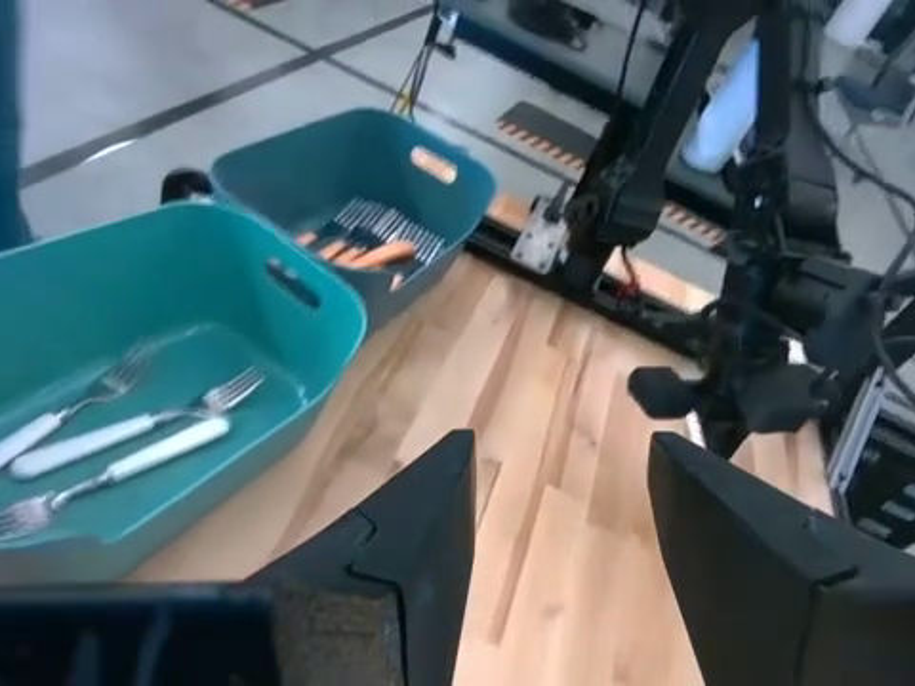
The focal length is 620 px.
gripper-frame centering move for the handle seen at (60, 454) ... Left: 31.5 cm, then down: 15.3 cm.
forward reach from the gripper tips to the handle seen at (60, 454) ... 26.7 cm.
